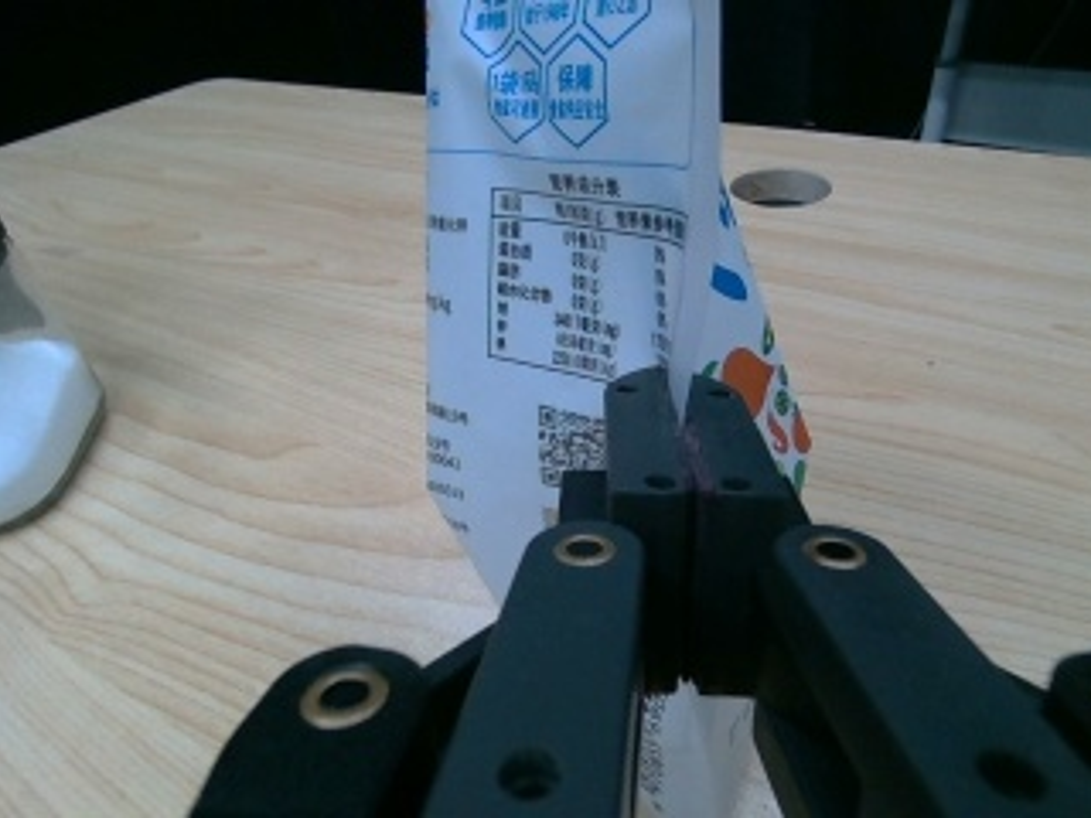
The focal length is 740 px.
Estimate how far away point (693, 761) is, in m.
0.10
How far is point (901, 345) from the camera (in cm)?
25.7
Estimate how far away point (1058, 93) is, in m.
1.30
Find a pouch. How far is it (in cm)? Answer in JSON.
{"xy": [567, 257], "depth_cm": 11.8}
